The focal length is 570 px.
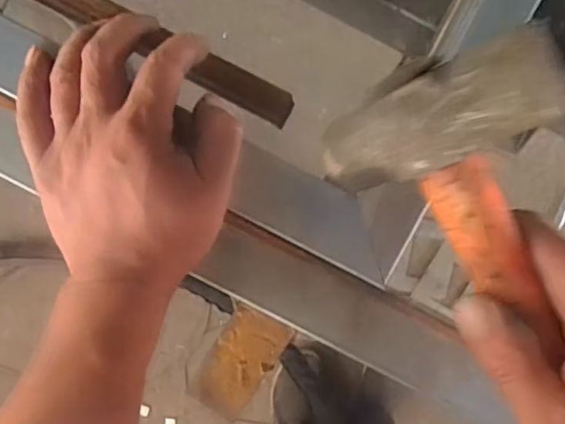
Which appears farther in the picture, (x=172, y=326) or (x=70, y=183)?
(x=172, y=326)

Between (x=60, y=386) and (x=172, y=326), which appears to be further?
(x=172, y=326)

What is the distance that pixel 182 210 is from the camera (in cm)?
29.0

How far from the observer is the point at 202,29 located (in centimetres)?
112.1

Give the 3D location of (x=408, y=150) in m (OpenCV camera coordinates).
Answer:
(0.052, -0.025, 0.239)

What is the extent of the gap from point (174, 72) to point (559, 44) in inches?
8.34

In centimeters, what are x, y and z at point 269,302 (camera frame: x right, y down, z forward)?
(-0.8, 5.5, 34.0)

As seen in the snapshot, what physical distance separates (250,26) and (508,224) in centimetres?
93.8

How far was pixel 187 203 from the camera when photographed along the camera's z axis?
291mm

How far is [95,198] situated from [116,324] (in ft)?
0.223

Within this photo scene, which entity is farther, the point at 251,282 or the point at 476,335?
the point at 251,282

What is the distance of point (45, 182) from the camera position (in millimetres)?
309

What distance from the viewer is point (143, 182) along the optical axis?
28.5cm

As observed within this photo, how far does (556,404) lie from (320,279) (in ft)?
0.481

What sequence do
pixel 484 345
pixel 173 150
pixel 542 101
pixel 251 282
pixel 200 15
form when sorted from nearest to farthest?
1. pixel 542 101
2. pixel 484 345
3. pixel 173 150
4. pixel 251 282
5. pixel 200 15

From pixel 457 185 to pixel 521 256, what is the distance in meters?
0.042

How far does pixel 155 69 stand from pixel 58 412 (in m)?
0.175

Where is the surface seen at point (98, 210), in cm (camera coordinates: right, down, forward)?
(-9.5, 0.0, 29.4)

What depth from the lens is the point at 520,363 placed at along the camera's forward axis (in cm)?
23.2

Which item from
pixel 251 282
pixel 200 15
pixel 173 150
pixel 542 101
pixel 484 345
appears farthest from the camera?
pixel 200 15

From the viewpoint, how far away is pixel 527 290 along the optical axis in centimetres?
24.4

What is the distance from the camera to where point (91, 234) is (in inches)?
11.67

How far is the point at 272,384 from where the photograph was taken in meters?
1.145
